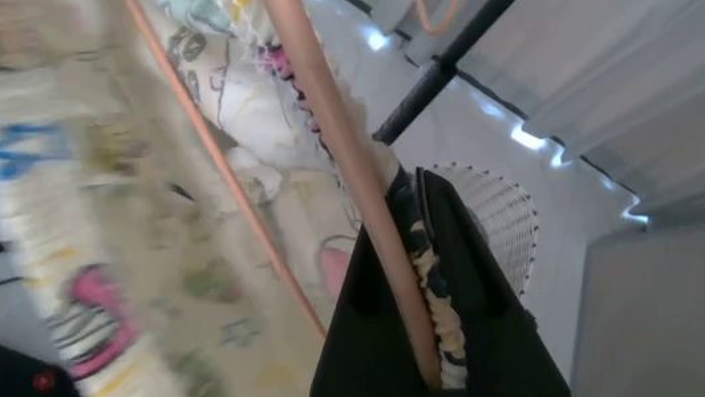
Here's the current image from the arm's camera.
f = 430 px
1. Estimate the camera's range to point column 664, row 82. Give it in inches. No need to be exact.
45 inches
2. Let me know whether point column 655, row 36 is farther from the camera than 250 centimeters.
no
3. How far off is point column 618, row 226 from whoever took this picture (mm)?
1534 millimeters
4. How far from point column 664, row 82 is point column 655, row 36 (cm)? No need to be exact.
15 centimeters
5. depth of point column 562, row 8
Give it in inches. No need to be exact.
45 inches
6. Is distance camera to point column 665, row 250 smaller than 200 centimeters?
yes
